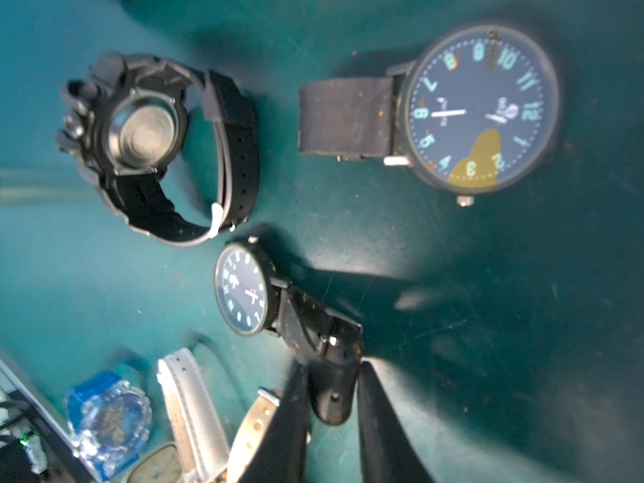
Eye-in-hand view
The estimated depth of the black round-dial watch at (242, 289) from the camera is 11.0 centimetres.
The nearer to the camera, of the spot at (125, 21) and the spot at (598, 379), is the spot at (598, 379).
The vector from the black round-dial watch at (242, 289) to the spot at (253, 357) has a length of 5.0 centimetres.
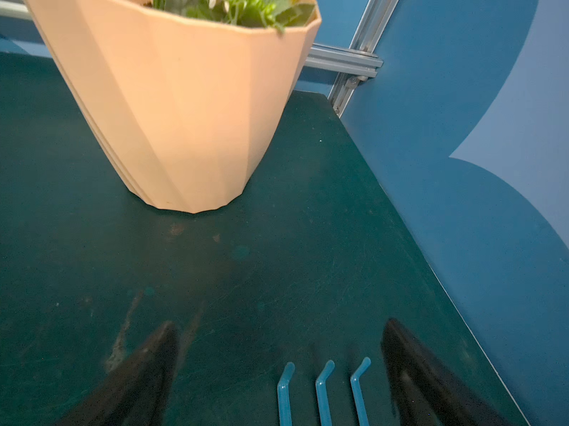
The estimated depth of the ribbed peach flowerpot at (185, 110) from the camera is 14.0 centimetres.
The nearer to the camera, of the spot at (359, 339) and the spot at (351, 91), is the spot at (359, 339).
The vector from the ribbed peach flowerpot at (185, 110) to the spot at (452, 209) has a length of 34.0 centimetres.
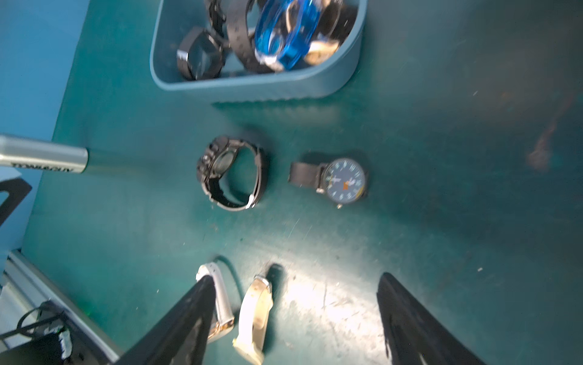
The estimated depth of the blue-dialled watch at (344, 180) from the camera is 18.9 centimetres.
The nearer to the camera, of the chunky black watch at (233, 173) and the cream watch at (253, 313), is the cream watch.
The vector from the blue-dialled watch at (344, 180) to the chunky black watch at (233, 173) has a length of 13.8 centimetres.
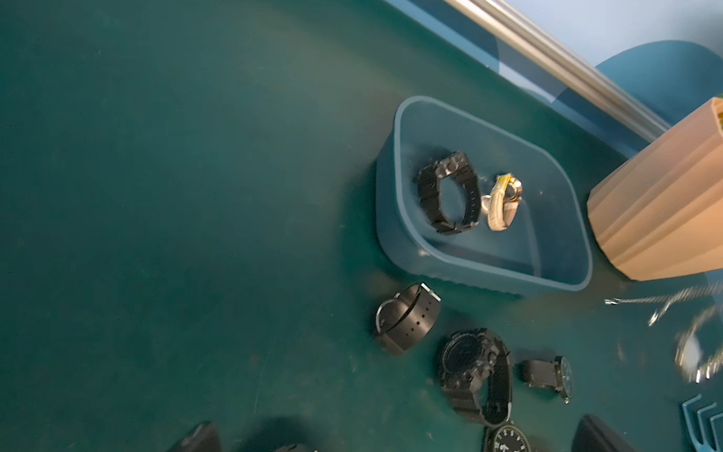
The estimated depth of the spot at (365, 209) from the camera is 32.9 centimetres.
The nearer to the camera, of the peach flowerpot at (679, 211) and the spot at (154, 82), is the spot at (154, 82).
The vector from the peach flowerpot at (679, 211) to the spot at (451, 269) has a length of 31.6 centimetres.
